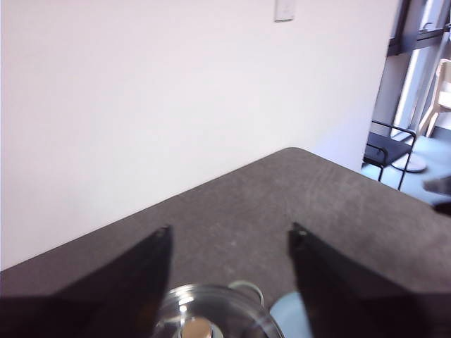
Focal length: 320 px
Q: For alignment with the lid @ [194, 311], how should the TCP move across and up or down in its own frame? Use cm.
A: Left 5.7 cm / down 31.8 cm.
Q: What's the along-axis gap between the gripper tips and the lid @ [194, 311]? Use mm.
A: 283 mm.
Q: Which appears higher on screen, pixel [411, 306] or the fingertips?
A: The fingertips.
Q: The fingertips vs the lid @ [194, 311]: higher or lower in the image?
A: Higher.
